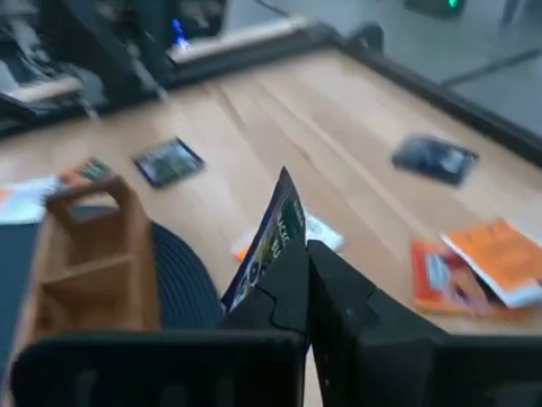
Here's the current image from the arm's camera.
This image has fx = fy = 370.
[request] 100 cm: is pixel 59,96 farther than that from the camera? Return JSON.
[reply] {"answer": false}
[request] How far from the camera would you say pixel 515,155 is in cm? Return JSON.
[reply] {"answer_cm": 38.9}
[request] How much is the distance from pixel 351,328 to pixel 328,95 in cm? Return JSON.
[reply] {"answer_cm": 49.7}
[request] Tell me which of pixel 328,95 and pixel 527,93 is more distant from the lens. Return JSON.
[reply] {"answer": "pixel 527,93"}
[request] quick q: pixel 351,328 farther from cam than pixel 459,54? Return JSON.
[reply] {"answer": false}
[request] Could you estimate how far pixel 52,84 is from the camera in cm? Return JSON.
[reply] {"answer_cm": 60.5}
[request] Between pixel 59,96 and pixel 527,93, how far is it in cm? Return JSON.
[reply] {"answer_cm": 243.0}
